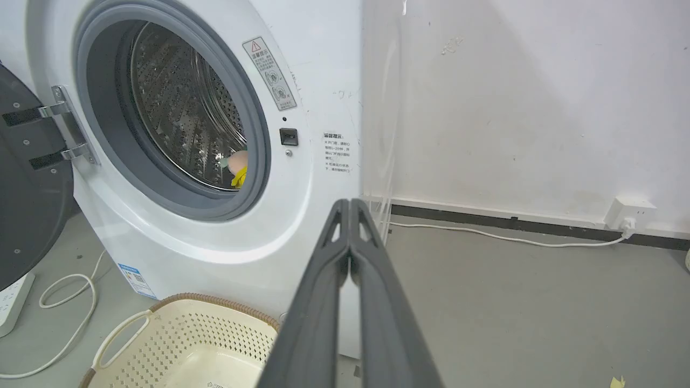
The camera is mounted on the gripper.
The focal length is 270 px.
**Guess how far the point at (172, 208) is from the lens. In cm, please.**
Around 49.2 centimetres

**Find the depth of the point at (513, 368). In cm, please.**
Around 54.4 centimetres

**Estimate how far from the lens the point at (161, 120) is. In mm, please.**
Around 541 millimetres

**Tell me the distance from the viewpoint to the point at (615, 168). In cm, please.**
Around 68.9 centimetres

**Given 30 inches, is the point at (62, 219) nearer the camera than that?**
Yep

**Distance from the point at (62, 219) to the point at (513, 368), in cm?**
Around 94.3 centimetres

